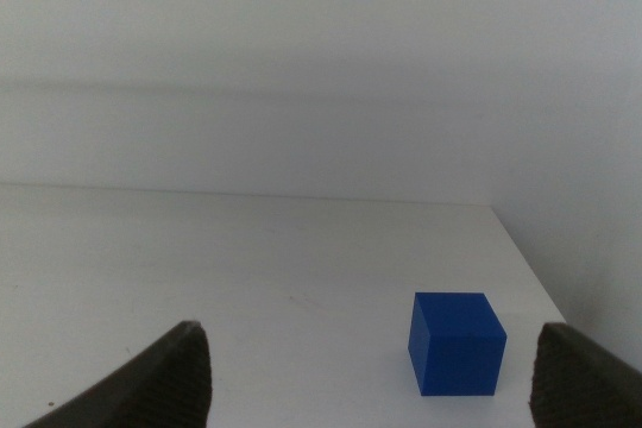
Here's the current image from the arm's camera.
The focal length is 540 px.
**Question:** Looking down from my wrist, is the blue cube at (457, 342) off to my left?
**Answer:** no

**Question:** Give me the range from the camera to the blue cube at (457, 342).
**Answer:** ~13.1 in

